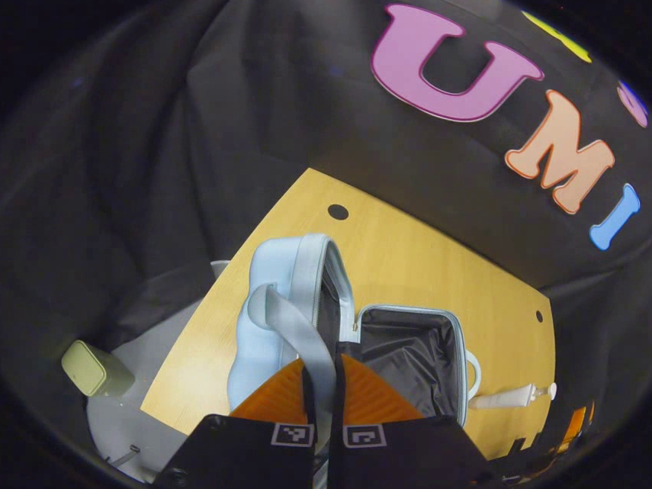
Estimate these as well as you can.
Prompt: For this image, determine the depth of the wooden table @ column 407, row 262. [cm] Format: JSON
Response: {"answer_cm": 58.6}

Prompt: How much more depth does pixel column 422, row 170 have than pixel column 275, row 325? [cm] Format: JSON
Response: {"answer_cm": 43.4}

Prompt: From this vantage point, how far off is pixel column 185, row 408? [cm] Format: JSON
Response: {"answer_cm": 24.2}

Prompt: nearer the camera? pixel column 402, row 368 or pixel column 172, row 202
Format: JSON
Response: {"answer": "pixel column 402, row 368"}

